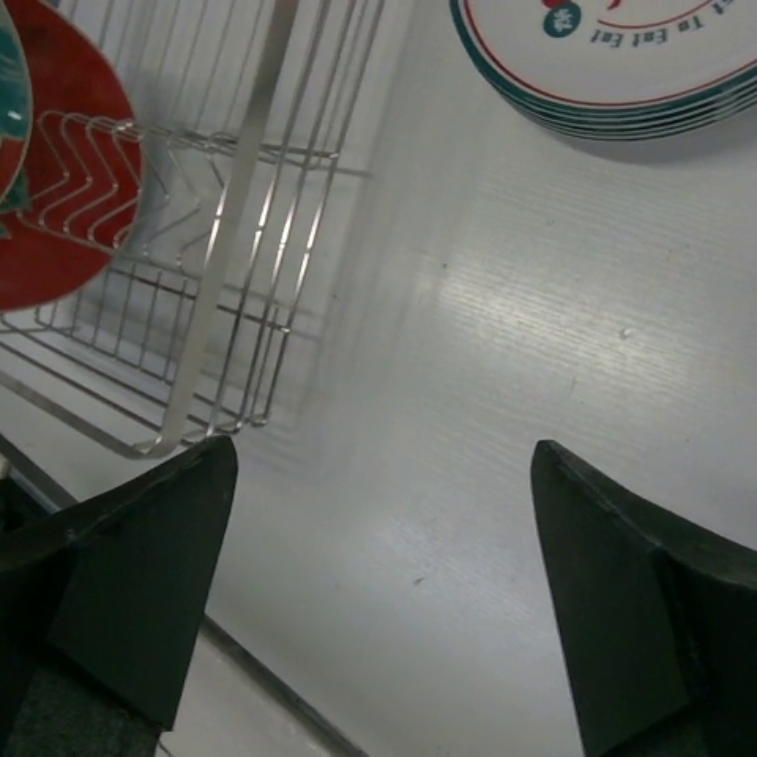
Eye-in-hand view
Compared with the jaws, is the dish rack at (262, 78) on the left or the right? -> left
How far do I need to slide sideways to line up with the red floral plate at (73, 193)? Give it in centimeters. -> left: 23.7
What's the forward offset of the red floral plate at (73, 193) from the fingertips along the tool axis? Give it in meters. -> 0.304
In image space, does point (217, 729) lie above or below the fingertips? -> below
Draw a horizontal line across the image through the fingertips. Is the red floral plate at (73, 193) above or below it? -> above
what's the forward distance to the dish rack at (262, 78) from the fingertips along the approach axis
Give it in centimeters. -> 21.8
